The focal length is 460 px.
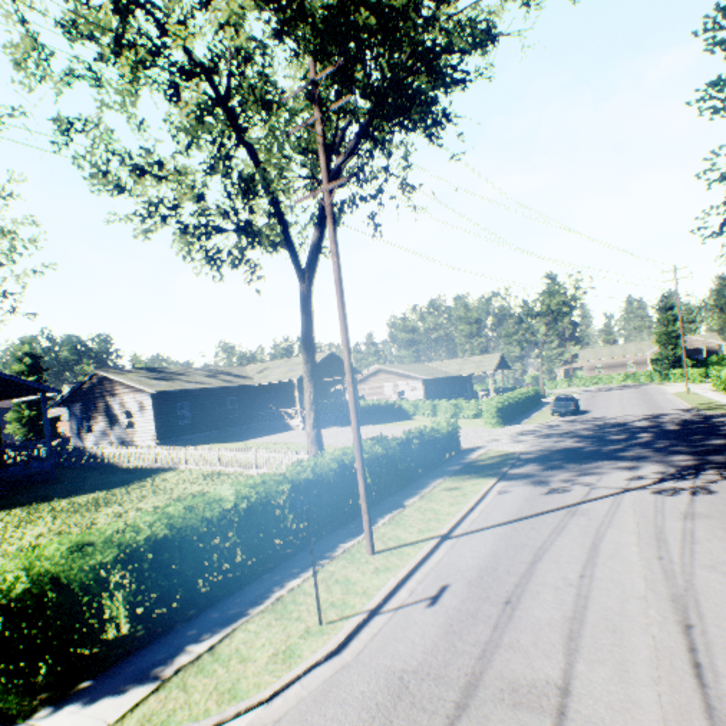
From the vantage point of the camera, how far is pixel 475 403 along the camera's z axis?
44225 millimetres

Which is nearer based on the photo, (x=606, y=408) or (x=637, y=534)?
(x=637, y=534)

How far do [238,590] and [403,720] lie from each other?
17.7 feet

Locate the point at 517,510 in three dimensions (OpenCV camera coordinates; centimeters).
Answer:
(461, 445, 1344)

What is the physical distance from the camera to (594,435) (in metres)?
25.6

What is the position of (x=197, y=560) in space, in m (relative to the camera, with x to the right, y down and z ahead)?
(-3.36, 4.03, 8.99)

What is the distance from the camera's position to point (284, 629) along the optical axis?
7700 mm

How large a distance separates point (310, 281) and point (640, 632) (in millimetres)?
14774

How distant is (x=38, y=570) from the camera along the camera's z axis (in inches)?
263

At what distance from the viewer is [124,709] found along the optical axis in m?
5.99

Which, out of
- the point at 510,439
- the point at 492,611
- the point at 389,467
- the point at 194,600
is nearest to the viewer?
the point at 492,611

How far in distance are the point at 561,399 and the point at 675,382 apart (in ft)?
117

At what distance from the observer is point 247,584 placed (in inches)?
389

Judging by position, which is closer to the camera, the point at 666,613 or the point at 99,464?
the point at 666,613

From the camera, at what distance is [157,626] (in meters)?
8.11

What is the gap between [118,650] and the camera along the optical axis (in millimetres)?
7299

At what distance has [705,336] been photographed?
80.0 m

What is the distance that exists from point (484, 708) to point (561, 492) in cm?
1057

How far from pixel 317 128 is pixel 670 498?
1372cm

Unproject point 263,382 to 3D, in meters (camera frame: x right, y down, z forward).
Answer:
(-8.53, 1.84, 39.10)

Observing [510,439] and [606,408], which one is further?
[606,408]

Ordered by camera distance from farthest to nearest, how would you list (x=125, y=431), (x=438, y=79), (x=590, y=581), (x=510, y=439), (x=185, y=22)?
(x=125, y=431), (x=510, y=439), (x=438, y=79), (x=185, y=22), (x=590, y=581)

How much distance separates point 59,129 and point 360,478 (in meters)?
14.6
